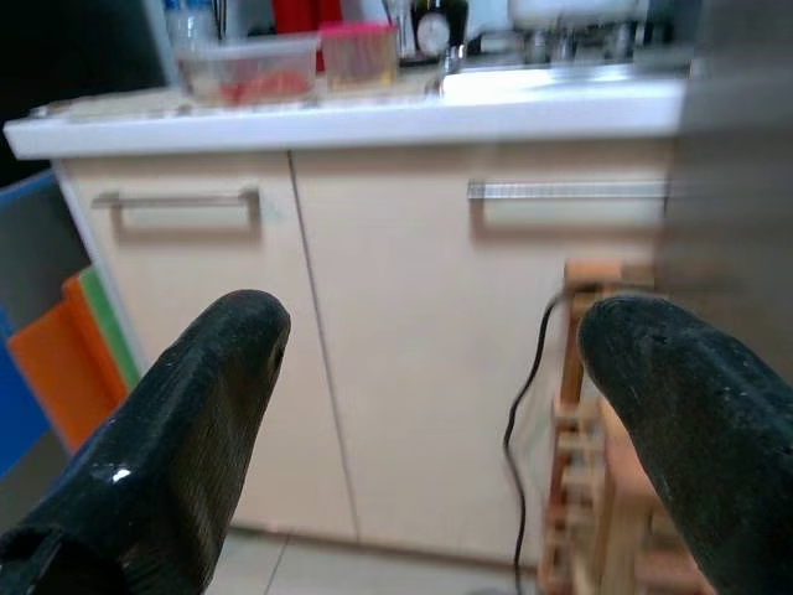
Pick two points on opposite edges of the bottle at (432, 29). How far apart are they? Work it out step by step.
Real span ~ 8.7 cm
Edges: (414, 29), (465, 29)
Span in pixels = 465 - 414 = 51 px
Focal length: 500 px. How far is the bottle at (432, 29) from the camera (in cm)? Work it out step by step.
Distance = focal length * real span / span in pixels = 500 * 8.7 / 51 = 85.3 cm
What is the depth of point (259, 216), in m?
0.57
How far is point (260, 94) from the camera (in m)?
0.55
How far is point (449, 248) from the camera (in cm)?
54.3
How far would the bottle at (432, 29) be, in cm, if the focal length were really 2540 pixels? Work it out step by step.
Distance = focal length * real span / span in pixels = 2540 * 8.7 / 51 = 433.3 cm
